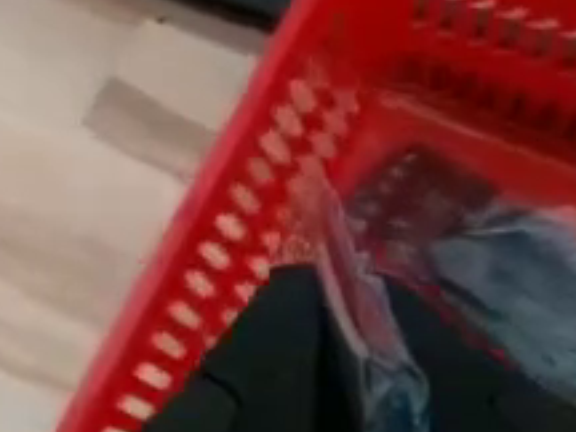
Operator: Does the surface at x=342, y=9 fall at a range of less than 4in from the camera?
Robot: No
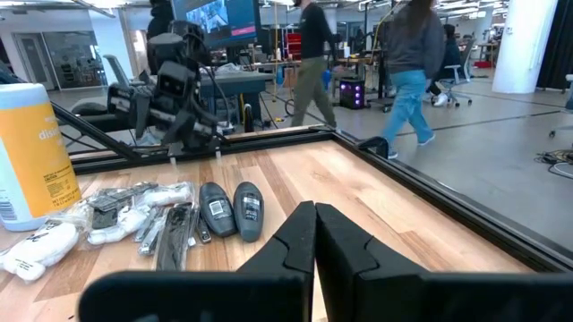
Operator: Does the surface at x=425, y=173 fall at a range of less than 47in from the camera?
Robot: No
